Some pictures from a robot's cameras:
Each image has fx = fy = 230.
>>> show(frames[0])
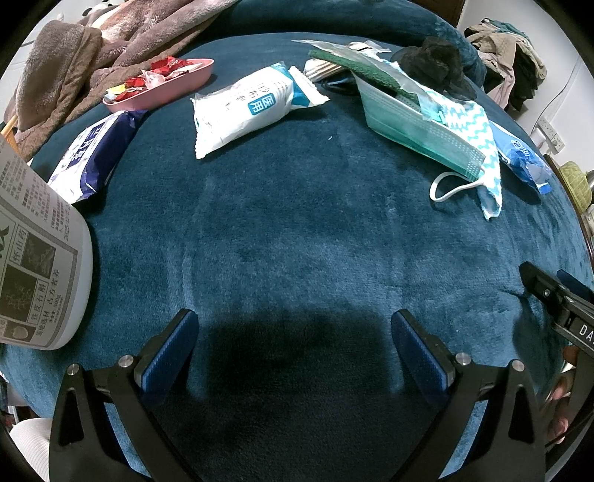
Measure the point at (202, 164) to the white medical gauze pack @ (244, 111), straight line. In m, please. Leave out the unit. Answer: 0.108
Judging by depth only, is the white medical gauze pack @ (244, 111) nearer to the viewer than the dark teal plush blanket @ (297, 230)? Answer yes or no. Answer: no
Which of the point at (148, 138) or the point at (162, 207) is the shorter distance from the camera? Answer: point at (162, 207)
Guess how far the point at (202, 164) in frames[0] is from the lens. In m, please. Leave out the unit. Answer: 0.307
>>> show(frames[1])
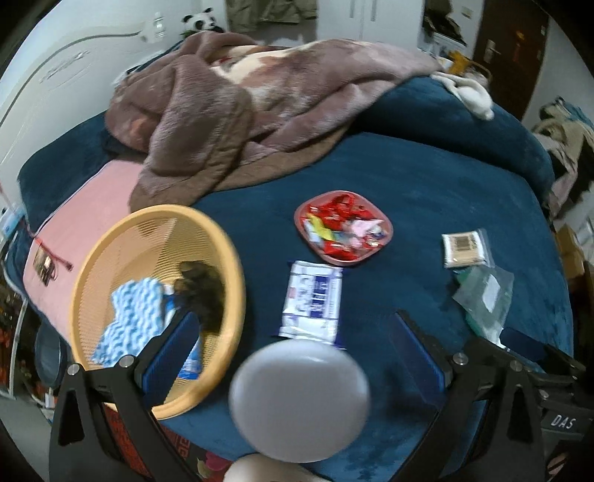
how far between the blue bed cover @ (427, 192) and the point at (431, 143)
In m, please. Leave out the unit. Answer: 0.243
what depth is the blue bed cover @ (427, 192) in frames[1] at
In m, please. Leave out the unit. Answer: 0.432
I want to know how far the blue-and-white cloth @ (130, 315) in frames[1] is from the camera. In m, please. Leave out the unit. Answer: 0.254
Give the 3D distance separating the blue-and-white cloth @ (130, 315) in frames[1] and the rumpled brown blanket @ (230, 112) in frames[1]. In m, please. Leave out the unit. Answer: 0.388
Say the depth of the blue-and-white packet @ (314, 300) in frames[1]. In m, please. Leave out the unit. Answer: 0.289
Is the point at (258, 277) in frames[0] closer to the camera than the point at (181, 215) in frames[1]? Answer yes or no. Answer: yes
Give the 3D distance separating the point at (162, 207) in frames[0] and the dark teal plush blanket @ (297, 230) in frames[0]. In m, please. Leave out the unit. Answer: 0.186
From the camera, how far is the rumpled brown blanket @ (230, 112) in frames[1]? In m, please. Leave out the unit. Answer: 0.364
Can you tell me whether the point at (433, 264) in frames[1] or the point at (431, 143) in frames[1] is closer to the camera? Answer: point at (433, 264) in frames[1]
